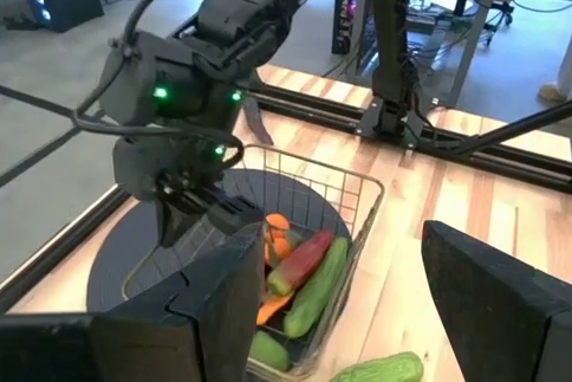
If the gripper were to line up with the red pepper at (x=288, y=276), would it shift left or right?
Looks like left.

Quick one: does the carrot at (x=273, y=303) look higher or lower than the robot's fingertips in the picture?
The carrot at (x=273, y=303) is lower in the picture.

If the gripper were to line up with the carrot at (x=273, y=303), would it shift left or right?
Looks like left.

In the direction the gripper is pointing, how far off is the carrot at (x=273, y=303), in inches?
That'd be 12.3in.

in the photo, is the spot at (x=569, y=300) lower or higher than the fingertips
The spot at (x=569, y=300) is lower in the photo.

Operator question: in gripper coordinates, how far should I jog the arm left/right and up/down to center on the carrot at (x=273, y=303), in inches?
Shift 2.2in to the left and 10.7in down.

